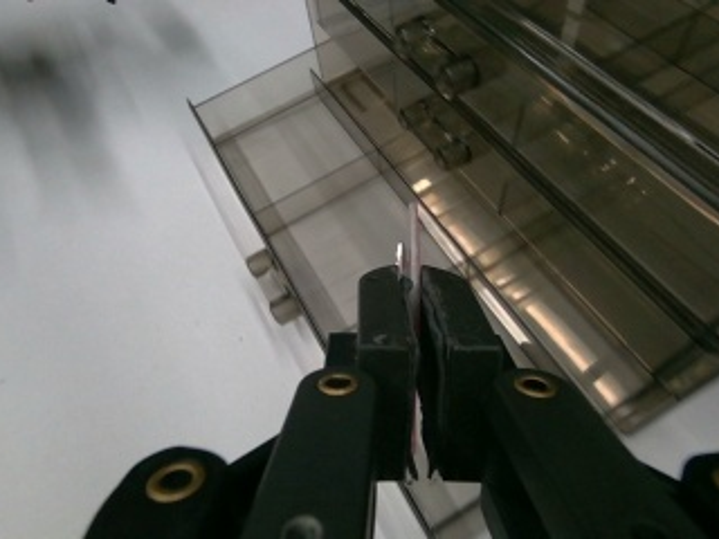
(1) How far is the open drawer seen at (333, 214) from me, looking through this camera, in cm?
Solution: 24 cm.
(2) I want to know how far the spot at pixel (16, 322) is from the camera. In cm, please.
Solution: 23 cm.
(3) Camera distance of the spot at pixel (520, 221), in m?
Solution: 0.17 m.
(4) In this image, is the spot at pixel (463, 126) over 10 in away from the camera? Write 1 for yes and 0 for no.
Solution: 0
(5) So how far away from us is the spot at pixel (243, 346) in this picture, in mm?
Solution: 208 mm.
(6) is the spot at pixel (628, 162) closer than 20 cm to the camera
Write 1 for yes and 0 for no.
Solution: 1
